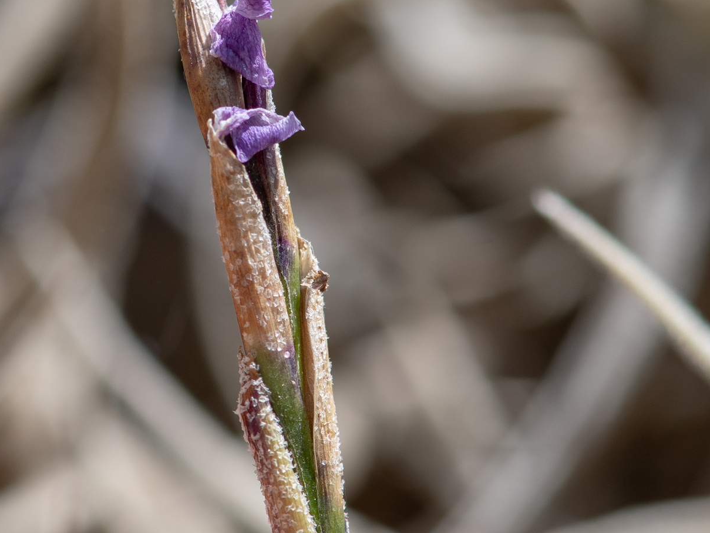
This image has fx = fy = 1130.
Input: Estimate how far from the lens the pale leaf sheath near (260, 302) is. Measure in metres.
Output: 0.043
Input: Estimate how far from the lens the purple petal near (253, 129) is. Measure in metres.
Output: 0.043
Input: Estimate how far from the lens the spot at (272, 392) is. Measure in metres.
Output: 0.044
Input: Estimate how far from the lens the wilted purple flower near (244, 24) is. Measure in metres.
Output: 0.044
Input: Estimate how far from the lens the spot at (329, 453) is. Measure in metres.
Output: 0.044
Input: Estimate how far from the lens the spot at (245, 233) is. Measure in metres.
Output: 0.043
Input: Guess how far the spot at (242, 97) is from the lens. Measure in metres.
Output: 0.045
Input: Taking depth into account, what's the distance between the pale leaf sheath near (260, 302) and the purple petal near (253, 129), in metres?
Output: 0.007
